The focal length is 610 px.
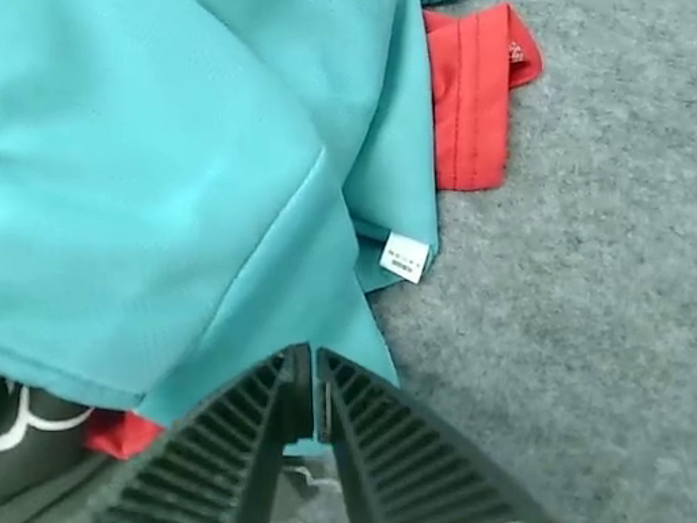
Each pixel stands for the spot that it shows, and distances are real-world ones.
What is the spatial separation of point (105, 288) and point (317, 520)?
4.02 inches

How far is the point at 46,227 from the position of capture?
105 mm

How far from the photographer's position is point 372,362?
0.173 meters

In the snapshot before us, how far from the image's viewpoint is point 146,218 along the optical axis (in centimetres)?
11.6

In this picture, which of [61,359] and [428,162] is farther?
[428,162]

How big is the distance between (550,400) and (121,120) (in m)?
0.148

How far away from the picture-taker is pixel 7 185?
103 millimetres

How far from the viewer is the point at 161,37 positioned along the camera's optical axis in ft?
0.433

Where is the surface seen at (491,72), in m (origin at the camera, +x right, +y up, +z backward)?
(0.049, 0.065, -0.211)

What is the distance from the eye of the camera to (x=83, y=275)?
0.349 feet

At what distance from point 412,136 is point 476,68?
36 mm

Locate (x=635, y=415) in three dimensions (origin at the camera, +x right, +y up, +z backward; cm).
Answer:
(8.9, -4.8, -19.3)

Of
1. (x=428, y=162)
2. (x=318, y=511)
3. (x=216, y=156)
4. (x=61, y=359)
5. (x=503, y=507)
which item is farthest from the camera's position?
(x=428, y=162)

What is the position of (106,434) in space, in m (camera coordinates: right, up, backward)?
(-0.058, -0.042, -0.148)

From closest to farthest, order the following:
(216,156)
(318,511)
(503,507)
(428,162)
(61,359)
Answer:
1. (503,507)
2. (61,359)
3. (216,156)
4. (318,511)
5. (428,162)

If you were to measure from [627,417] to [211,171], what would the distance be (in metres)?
0.149

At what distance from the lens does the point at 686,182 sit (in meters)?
0.230

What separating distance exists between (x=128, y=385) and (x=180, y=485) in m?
0.031

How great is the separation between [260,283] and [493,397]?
97 millimetres

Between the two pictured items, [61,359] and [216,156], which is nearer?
[61,359]

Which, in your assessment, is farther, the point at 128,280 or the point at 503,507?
the point at 128,280

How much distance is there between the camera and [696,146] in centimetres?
23.7

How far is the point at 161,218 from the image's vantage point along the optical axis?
117 mm
